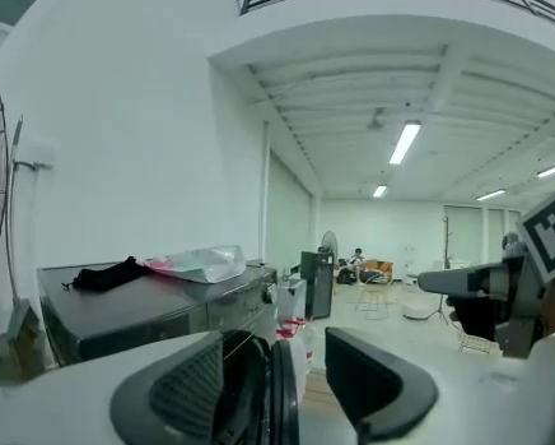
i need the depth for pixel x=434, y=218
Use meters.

~4.85 metres

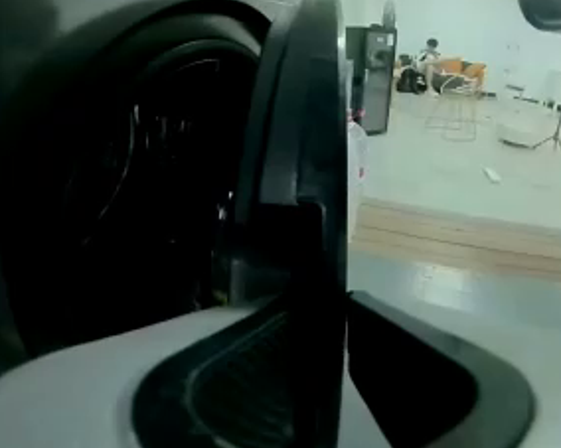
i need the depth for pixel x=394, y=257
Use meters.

~1.11 metres

